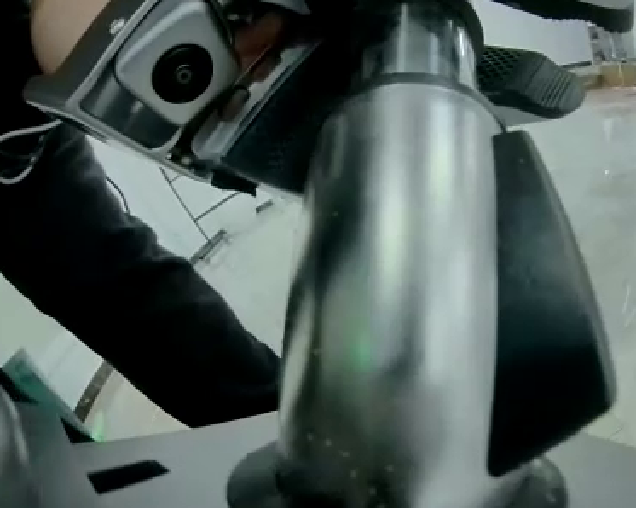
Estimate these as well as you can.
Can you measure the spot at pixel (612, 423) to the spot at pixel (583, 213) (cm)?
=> 60.9
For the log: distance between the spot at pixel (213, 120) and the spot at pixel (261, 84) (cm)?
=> 2.6
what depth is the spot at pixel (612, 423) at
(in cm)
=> 15.1
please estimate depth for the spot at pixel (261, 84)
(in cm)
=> 10.3
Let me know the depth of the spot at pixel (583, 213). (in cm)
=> 47.3
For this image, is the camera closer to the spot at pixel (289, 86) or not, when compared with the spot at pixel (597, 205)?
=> Yes
